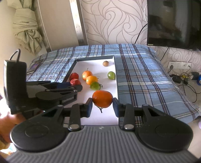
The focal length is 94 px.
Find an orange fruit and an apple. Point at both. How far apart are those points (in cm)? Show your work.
Orange fruit: at (102, 100), depth ≈ 14.0 cm
Apple: at (75, 81), depth ≈ 25.4 cm
Gap across the image ≈ 8.0 cm
Depth gap = 25.4 - 14.0 = 11.4 cm
Straight-line distance = √(gap across the image² + depth gap²) = √(8.0² + 11.4²) = 13.9 cm
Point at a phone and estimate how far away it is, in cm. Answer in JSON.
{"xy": [35, 66], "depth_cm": 51.3}
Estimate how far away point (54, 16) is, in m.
0.532
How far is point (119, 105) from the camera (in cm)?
9.9
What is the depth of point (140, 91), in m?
0.267
